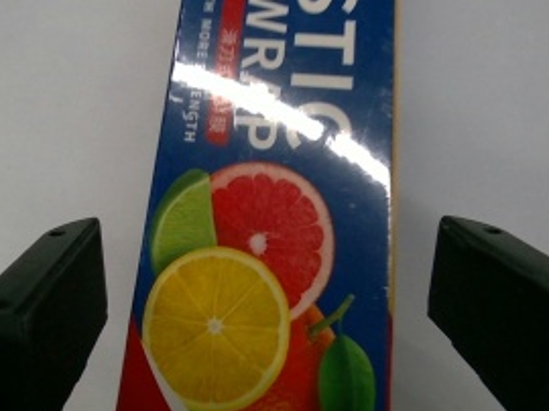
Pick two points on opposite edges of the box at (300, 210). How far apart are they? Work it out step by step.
True size ≈ 5.0 cm
Opposite edges: (149, 206), (391, 213)
Apparent size = √((391 - 149)² + (213 - 206)²) = 242 px
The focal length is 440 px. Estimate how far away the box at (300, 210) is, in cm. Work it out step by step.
Depth = focal length × true size / apparent size = 440 × 5.0 / 242 = 9.1 cm
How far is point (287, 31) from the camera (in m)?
0.102
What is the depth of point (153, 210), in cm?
9.5
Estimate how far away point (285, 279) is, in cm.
8.9
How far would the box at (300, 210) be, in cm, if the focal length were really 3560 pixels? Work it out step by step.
Depth = focal length × true size / apparent size = 3560 × 5.0 / 242 = 73.6 cm
